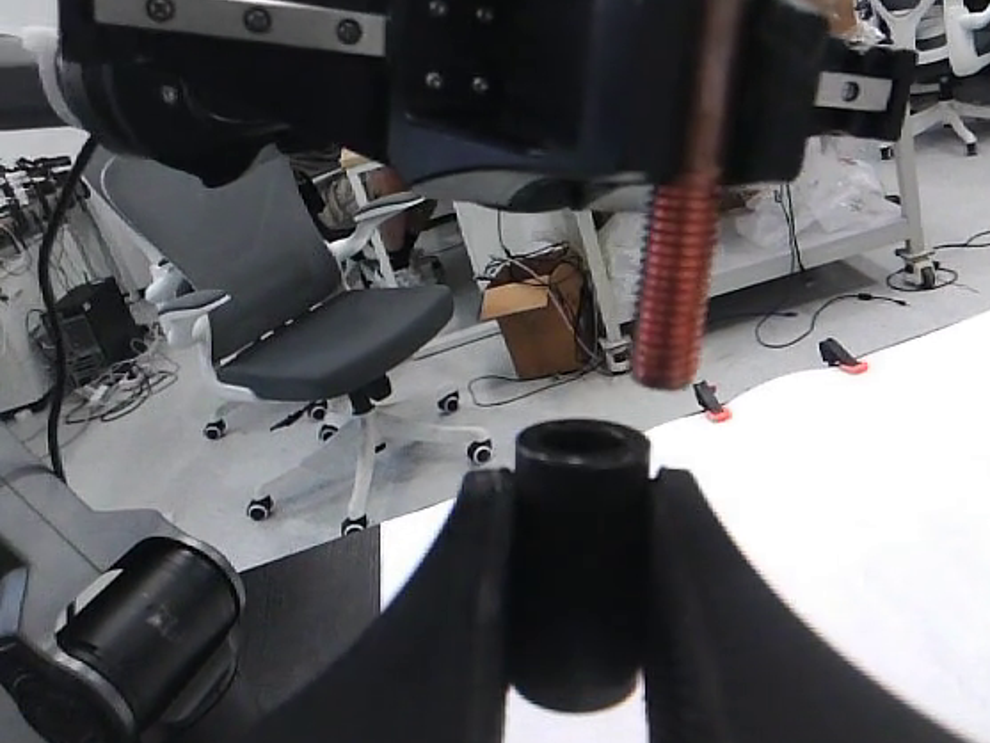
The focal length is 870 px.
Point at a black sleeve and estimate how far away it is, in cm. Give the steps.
Location: (578, 582)
Edge pixels: (577, 418), (577, 713)
Span in pixels = 713 - 418 = 295 px
Real span: about 3.6 cm
Depth = focal length * real span / span in pixels = 870 * 3.6 / 295 = 10.6 cm
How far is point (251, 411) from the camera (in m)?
2.79
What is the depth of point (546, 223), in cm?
272.3
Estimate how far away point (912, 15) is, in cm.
328.6
